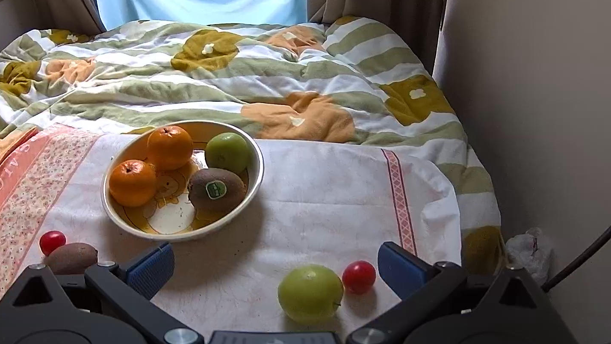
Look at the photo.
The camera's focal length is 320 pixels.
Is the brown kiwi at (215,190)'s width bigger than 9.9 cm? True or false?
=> False
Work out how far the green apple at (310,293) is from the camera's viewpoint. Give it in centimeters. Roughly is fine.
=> 24 cm
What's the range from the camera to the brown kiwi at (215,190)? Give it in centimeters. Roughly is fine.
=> 33 cm
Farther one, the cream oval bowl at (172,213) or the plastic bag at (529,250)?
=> The plastic bag
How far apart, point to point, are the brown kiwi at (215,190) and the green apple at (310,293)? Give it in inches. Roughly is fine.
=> 6 in
